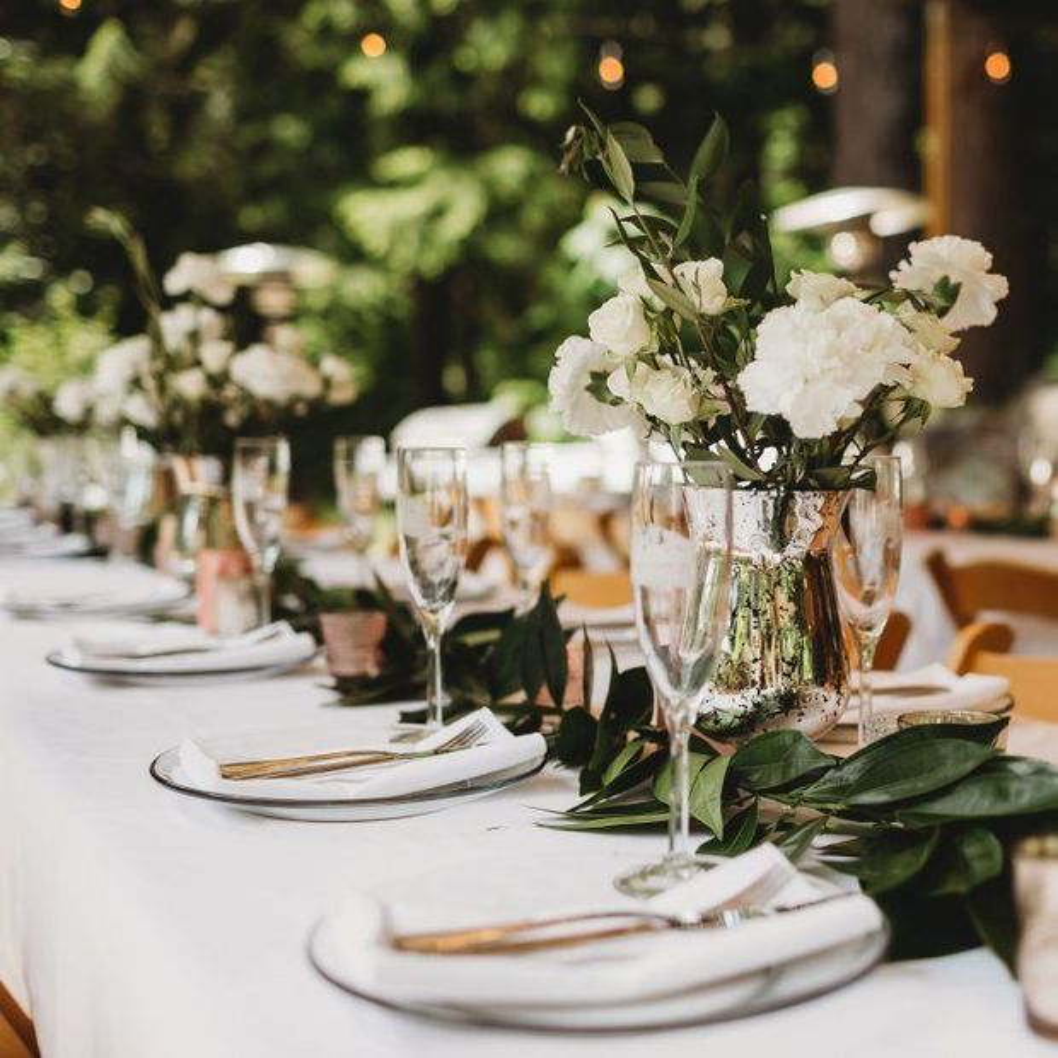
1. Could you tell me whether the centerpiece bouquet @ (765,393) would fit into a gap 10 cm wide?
no
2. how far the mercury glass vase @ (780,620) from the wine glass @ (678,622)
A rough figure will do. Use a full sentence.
The distance of the mercury glass vase @ (780,620) from the wine glass @ (678,622) is about 29 cm.
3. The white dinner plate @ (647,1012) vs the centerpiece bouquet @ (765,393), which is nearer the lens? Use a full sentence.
Between the white dinner plate @ (647,1012) and the centerpiece bouquet @ (765,393), the one more in the foreground is the white dinner plate.
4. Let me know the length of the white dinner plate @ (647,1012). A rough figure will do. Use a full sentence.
The length of the white dinner plate @ (647,1012) is about 25 cm.
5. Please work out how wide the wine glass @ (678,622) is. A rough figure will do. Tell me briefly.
The breadth of the wine glass @ (678,622) is about 5 cm.
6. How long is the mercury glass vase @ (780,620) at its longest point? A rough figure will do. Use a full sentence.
In the real world, the longest dimension of the mercury glass vase @ (780,620) is about 16 cm.
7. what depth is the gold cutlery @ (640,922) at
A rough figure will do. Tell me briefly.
The gold cutlery @ (640,922) is at a depth of 108 cm.
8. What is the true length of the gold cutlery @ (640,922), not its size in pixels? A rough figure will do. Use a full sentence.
The actual length of the gold cutlery @ (640,922) is close to 21 cm.
